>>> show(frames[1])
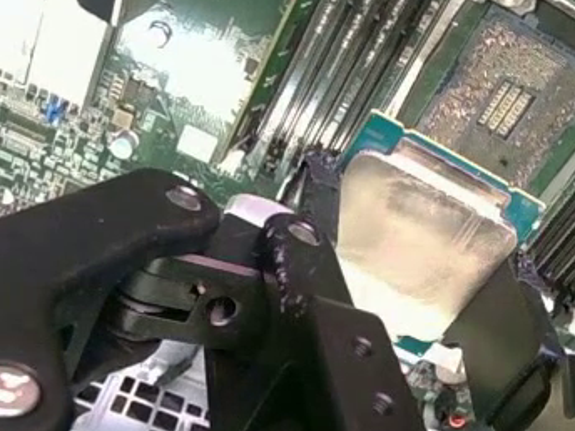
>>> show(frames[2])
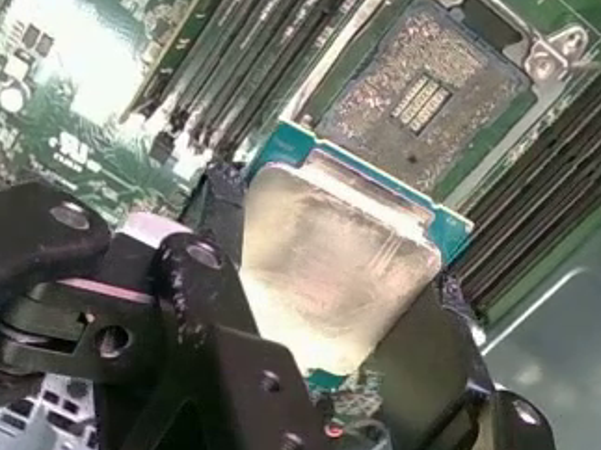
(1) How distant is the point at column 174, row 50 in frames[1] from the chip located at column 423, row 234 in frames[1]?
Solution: 0.138 m
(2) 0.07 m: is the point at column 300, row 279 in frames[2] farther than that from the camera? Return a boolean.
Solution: true
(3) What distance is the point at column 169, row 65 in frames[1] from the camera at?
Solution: 0.250 m
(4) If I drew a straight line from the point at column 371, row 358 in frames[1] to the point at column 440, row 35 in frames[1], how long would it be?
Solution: 0.172 m
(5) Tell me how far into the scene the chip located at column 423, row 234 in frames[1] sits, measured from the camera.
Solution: 0.144 m
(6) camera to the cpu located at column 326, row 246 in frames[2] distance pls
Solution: 0.145 m
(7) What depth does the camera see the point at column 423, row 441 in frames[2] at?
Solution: 0.127 m
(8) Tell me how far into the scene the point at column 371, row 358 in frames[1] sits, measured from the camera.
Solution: 0.084 m
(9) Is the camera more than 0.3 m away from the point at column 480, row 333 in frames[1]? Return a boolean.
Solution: false
